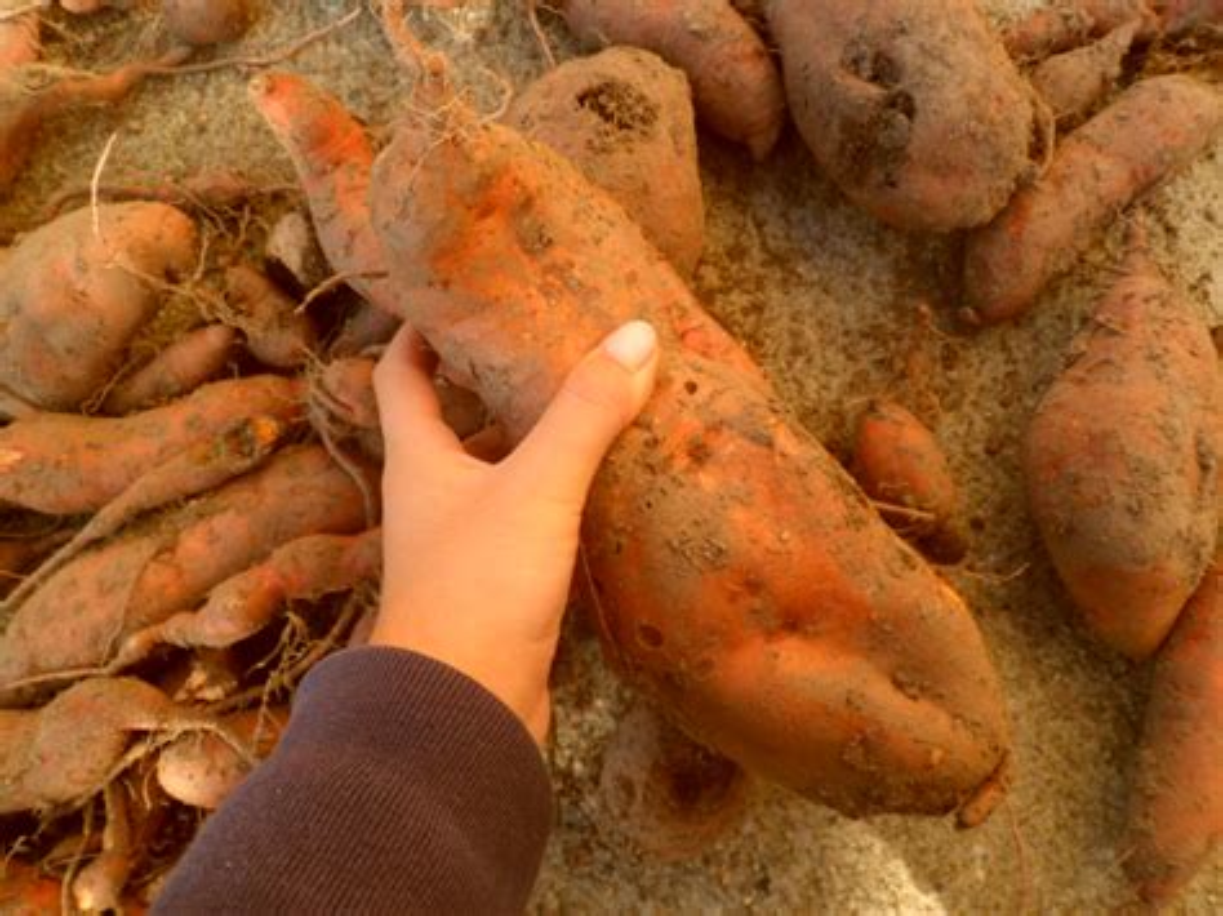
1. Looking at this photo, what's the depth of the long thin sweet potato at pixel (697, 491)? Roughly is fine.
486 millimetres.
2. Looking at this photo, what's the depth of the spot at (1219, 434)? Roughly is fine.
559 millimetres.
3. Looking at this photo, what's the depth of the spot at (829, 282)? Roughly is fine.
624 millimetres.
4. Looking at this photo, what's the depth of the spot at (548, 473)? Roughly is fine.
460 millimetres.
5. Looking at this photo, what's the depth of the spot at (721, 179)? Roughly is fine.
633 millimetres.
6. Between the long thin sweet potato at pixel (697, 491) and the spot at (829, 282), what's the distance? Roughly is fine.
Roughly 167 millimetres.
